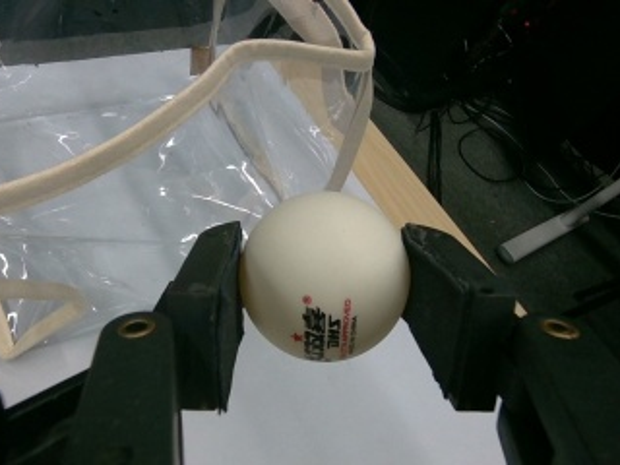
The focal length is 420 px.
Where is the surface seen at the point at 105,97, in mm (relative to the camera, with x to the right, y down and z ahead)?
(-195, -129, 391)

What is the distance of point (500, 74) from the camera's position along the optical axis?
1.795m

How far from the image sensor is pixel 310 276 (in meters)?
0.082

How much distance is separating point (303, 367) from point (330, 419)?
0.133 feet

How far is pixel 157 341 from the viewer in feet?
0.211

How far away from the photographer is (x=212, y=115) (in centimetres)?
42.4

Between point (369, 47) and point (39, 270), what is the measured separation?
26.1 centimetres

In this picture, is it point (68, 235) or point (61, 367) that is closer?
point (61, 367)

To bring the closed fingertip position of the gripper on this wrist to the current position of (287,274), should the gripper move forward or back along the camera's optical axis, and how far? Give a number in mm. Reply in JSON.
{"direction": "back", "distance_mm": 29}

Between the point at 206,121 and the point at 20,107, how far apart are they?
16.3 cm

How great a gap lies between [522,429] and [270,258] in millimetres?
52

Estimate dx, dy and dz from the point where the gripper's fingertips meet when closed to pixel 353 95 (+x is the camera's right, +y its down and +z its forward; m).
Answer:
(0.021, -0.081, 0.120)

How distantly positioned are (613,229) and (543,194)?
0.304 meters

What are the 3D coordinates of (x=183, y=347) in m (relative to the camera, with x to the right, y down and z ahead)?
(-0.022, 0.020, 0.072)

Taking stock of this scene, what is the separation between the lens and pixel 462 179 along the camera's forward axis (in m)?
1.522

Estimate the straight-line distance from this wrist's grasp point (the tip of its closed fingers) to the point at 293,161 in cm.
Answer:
32.2

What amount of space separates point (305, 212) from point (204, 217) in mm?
279

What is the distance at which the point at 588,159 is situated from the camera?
1673 millimetres

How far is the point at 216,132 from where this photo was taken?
413 mm

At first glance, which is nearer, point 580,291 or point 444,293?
point 444,293

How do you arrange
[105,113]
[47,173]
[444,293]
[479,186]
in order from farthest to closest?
[479,186] → [105,113] → [47,173] → [444,293]

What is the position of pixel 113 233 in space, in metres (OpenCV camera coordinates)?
(-0.154, 0.001, 0.321)

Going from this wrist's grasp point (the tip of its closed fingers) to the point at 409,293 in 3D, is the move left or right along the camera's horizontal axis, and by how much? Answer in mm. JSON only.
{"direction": "right", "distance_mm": 19}

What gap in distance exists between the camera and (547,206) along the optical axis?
62.05 inches

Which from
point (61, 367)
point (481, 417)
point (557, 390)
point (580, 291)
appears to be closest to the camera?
point (557, 390)

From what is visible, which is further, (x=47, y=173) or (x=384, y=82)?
(x=384, y=82)

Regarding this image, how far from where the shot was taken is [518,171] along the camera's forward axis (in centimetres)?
163.9
